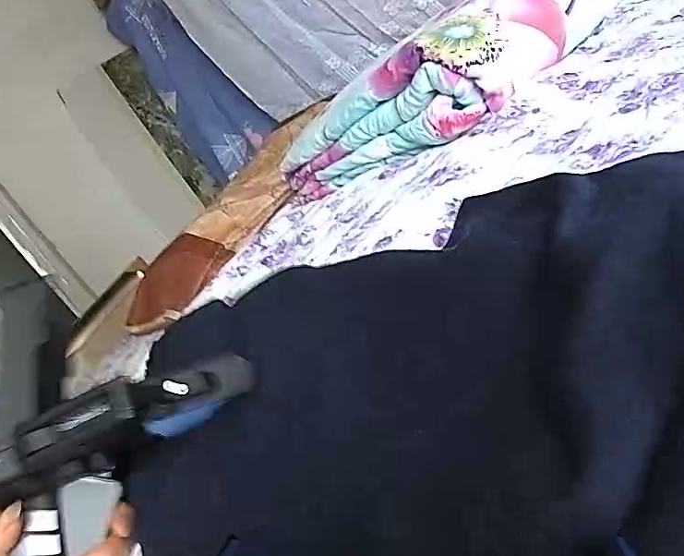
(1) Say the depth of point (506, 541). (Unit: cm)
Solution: ~12.1 cm
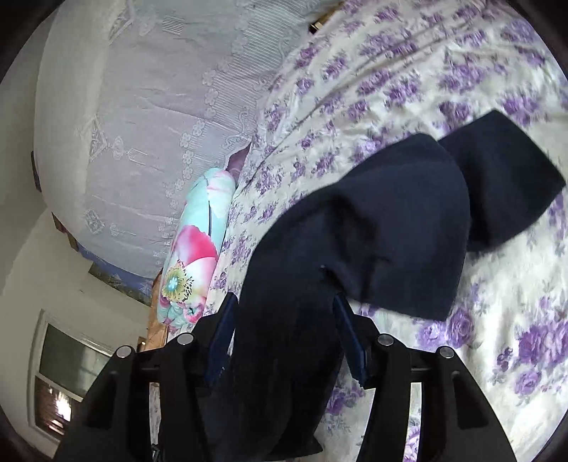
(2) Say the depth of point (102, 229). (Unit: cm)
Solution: ~78.6 cm
